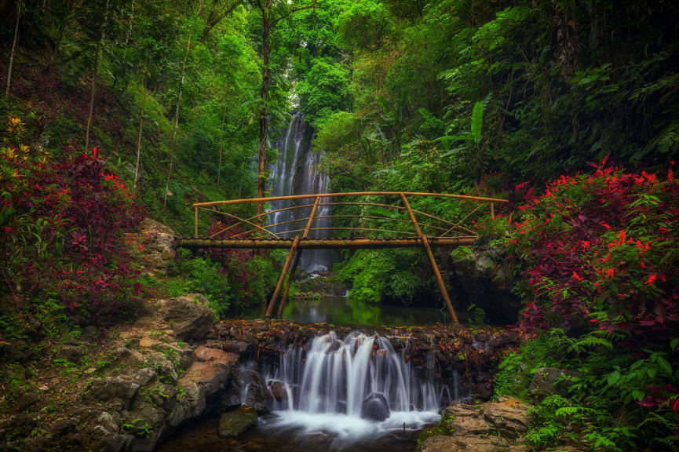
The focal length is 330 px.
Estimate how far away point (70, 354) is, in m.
4.664
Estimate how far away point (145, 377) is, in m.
4.715
